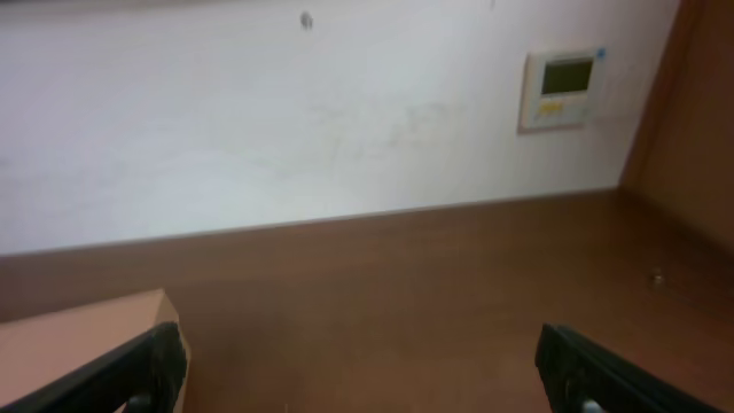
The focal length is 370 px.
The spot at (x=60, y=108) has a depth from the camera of 56.1 cm.
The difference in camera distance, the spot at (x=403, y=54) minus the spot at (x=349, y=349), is 13.7 cm.
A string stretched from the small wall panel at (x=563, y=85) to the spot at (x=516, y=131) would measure 10.3 cm.
